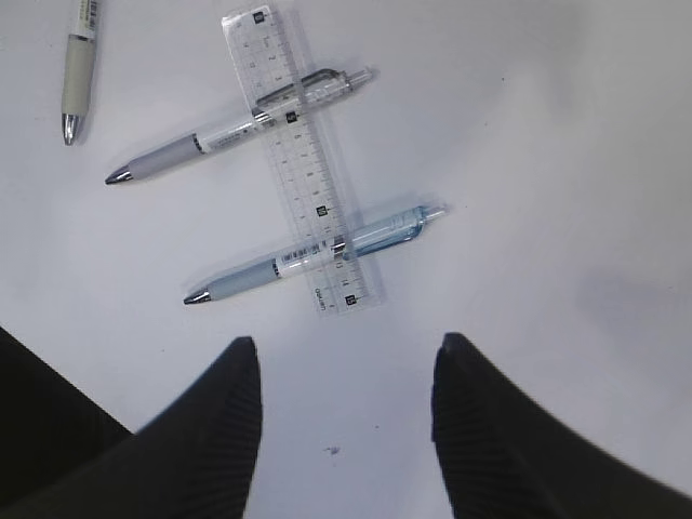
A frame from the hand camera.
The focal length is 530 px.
### Work out how far the surface at x=475, y=483 is from the camera's viewpoint. Don't use digits.
nine centimetres

### Depth to the surface at x=422, y=283, please. Don't use digits.
twenty-nine centimetres

### The surface at x=141, y=461 is how far from the camera? Don't use digits.
seven centimetres

### How far back from the lens is the surface at x=579, y=140? Don't use digits.
twenty-seven centimetres

